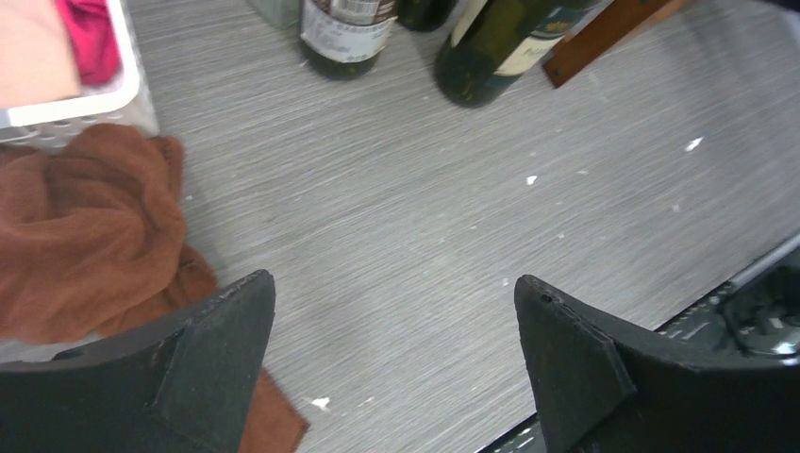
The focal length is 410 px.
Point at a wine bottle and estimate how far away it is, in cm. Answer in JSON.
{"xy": [345, 25], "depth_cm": 28.8}
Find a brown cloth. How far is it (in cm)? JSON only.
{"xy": [101, 269], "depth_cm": 23.2}
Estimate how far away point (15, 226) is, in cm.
21.1
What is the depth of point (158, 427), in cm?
7.9
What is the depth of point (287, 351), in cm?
31.5
